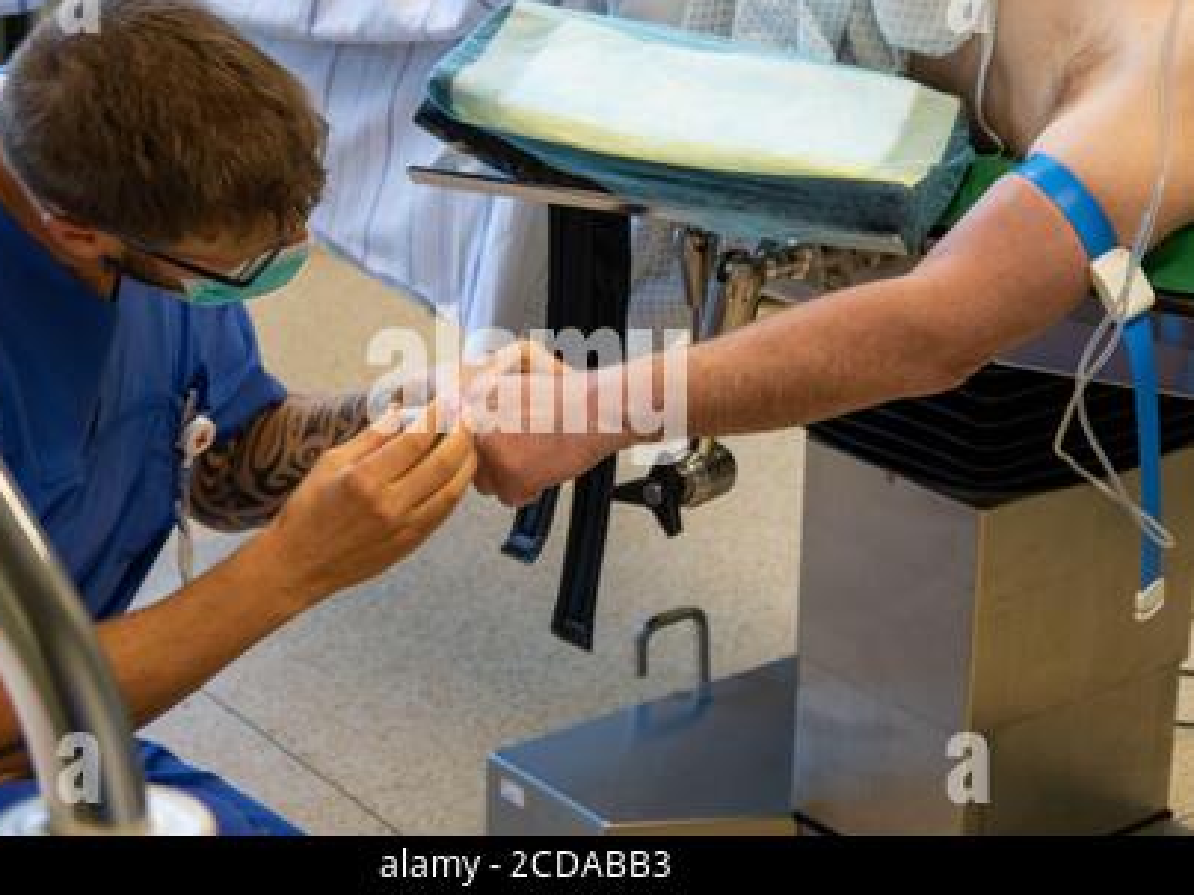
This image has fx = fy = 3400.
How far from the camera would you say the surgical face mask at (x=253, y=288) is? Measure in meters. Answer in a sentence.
That's 2.32 m.

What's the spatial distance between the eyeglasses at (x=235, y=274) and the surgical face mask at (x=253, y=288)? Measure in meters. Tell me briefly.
approx 0.02 m

